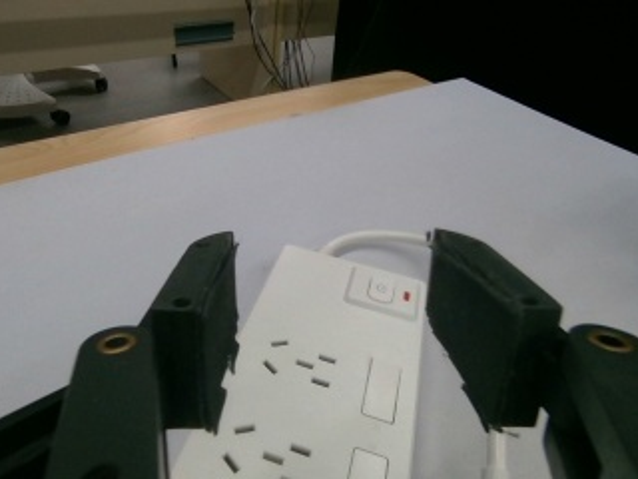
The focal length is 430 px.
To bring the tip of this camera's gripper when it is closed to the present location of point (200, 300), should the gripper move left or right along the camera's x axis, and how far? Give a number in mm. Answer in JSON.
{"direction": "left", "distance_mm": 22}

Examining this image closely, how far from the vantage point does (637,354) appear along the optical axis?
2.78 inches

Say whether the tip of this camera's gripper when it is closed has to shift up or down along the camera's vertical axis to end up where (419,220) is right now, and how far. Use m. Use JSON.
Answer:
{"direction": "up", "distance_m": 0.022}

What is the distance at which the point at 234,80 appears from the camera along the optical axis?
5.749 feet

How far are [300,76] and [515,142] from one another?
4.421 feet

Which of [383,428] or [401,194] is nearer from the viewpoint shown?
[383,428]

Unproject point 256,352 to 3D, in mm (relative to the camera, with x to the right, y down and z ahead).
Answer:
(-29, 51, 196)

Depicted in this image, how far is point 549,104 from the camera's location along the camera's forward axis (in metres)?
0.93

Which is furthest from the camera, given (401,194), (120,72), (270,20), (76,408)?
(120,72)

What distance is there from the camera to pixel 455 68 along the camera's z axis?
1091 mm

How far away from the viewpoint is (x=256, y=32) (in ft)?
4.82

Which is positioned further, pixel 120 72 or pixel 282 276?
pixel 120 72

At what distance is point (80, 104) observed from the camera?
5.377 feet

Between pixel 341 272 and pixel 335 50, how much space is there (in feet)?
4.48

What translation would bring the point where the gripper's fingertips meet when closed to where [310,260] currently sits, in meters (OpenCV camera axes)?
(-0.007, 0.004, 0.133)

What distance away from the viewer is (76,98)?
5.492 feet

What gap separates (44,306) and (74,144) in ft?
0.71

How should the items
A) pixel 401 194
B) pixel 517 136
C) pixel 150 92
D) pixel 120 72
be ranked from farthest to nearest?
pixel 120 72, pixel 150 92, pixel 517 136, pixel 401 194

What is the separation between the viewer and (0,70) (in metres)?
1.09

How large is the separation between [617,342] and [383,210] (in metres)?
0.27

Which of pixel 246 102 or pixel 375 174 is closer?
pixel 375 174

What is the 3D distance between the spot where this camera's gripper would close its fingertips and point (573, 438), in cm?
6.3

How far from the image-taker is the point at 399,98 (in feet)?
1.69

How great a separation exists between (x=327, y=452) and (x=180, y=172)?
0.25 m

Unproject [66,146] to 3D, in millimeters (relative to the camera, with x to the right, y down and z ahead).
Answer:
(-231, -85, 378)

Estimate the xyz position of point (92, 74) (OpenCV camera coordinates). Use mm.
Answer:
(-924, -671, 1692)

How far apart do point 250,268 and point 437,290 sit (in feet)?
0.58
